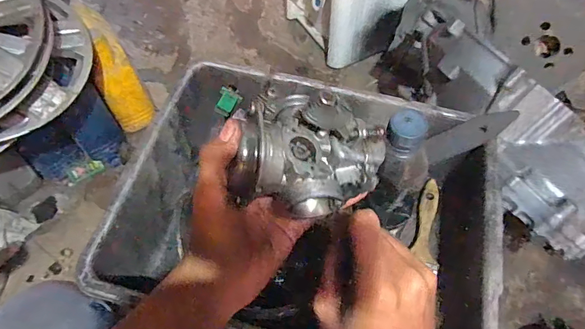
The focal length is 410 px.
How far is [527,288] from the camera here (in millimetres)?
844

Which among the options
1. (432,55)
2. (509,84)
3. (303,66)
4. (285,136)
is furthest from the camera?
(303,66)

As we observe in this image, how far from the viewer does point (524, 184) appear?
58.8 centimetres

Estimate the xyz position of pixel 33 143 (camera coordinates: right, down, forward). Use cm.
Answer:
(-57.6, -4.7, 90.3)

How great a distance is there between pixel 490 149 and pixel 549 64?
64.6 centimetres

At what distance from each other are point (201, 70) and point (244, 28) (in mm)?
787

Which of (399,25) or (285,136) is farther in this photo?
(399,25)

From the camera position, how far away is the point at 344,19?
1021 millimetres

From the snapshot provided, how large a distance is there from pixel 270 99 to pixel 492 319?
0.278 m

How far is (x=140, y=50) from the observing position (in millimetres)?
1184

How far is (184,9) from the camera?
126.3 centimetres

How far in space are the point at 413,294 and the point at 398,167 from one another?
0.424 feet

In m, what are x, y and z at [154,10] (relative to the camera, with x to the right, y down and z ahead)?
(-0.426, -0.474, 1.254)

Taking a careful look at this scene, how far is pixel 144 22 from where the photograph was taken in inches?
48.20

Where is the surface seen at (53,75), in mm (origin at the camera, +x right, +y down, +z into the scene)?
(-426, -159, 724)

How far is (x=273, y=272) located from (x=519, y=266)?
0.745 metres

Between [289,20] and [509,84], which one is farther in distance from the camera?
[289,20]

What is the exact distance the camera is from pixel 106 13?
1.241 m

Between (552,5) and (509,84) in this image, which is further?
(552,5)

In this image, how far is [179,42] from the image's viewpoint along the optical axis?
3.955 feet

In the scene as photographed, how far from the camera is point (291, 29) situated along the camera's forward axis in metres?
1.239

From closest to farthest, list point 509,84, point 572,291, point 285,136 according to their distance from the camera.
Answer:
point 285,136 < point 509,84 < point 572,291

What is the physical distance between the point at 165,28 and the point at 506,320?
1165 millimetres
